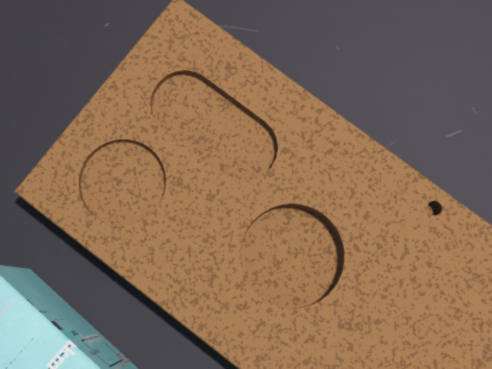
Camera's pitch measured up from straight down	9 degrees
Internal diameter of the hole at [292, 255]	4 cm
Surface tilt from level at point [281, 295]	0 degrees
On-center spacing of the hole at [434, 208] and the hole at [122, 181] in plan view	13 cm
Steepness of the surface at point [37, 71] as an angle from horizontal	0 degrees
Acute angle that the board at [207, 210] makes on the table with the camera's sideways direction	37 degrees
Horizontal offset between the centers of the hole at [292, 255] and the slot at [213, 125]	6 cm
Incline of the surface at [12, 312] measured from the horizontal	0 degrees
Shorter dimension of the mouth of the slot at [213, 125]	3 cm
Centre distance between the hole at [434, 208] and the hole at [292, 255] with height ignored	6 cm
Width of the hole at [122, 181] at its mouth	4 cm
